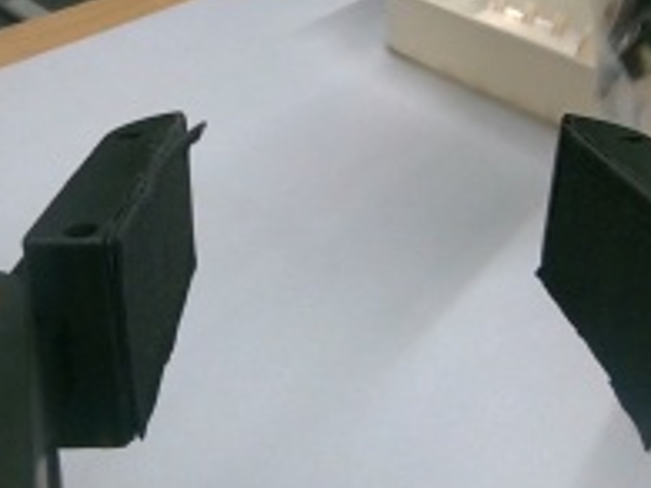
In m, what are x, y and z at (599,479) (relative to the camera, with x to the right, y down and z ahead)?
(0.100, 0.086, 0.269)

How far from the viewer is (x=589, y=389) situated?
30.1cm

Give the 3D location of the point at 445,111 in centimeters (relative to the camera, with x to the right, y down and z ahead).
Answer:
(7.5, -8.3, 44.9)

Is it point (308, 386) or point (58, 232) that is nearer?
point (58, 232)

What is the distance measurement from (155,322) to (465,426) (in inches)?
8.33

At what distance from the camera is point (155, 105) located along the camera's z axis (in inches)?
16.30

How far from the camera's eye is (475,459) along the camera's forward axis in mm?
269

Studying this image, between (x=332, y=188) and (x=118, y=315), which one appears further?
(x=332, y=188)

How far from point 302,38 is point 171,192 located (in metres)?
0.425

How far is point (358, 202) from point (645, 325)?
0.949 feet

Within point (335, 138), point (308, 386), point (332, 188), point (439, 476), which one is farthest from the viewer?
point (335, 138)

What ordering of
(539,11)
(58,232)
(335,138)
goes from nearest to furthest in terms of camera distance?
(58,232) < (335,138) < (539,11)

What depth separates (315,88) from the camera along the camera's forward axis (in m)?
0.450

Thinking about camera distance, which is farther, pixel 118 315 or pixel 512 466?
pixel 512 466

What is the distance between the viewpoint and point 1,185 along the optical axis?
345 millimetres

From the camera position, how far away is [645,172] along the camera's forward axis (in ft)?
0.294

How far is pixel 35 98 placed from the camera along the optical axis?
40.2 centimetres

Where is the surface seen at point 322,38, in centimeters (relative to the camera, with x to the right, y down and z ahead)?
(-0.2, -14.5, 50.3)

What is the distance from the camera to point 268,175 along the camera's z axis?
379 mm

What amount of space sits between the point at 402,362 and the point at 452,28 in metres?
0.242

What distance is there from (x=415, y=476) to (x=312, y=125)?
223 millimetres

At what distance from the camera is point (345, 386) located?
0.285 meters

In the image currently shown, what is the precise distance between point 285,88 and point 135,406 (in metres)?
0.380
